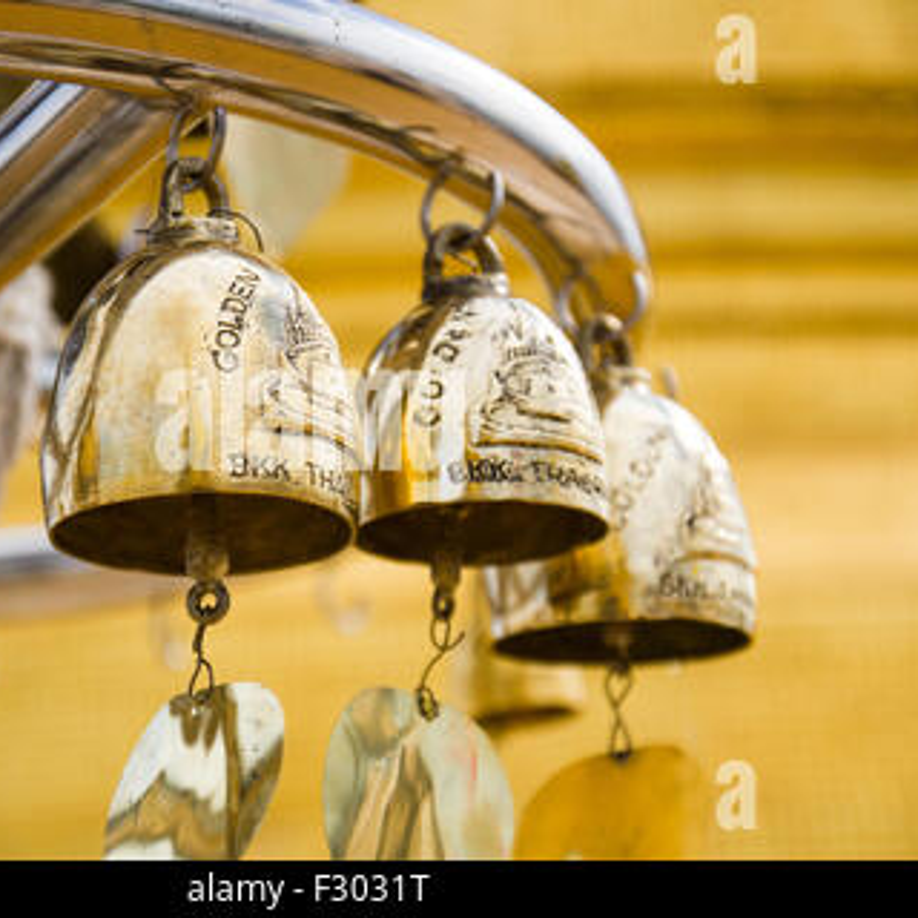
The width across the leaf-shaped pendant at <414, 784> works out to 4.2 cm.
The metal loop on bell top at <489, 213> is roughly 1.9 cm across.
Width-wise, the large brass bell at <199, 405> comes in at 6.0 cm.
